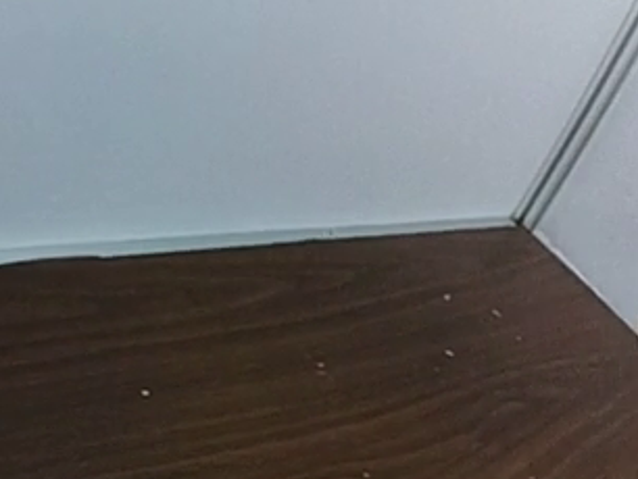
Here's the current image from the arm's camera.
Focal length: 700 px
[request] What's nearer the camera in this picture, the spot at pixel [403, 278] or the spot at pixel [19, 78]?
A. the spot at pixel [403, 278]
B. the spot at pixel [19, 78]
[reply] B
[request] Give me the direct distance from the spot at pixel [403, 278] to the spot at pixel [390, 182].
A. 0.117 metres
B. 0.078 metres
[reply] A
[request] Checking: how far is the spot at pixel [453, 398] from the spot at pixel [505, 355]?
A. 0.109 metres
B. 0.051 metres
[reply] A
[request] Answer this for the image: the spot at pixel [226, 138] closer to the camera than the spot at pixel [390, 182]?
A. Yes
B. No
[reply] A
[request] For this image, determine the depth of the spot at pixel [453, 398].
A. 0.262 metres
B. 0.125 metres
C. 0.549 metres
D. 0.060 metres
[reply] C
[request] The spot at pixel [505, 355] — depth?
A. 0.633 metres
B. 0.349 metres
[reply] A
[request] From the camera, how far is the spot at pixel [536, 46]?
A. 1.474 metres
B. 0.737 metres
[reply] B
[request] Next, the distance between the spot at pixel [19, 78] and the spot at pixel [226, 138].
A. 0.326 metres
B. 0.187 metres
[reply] B
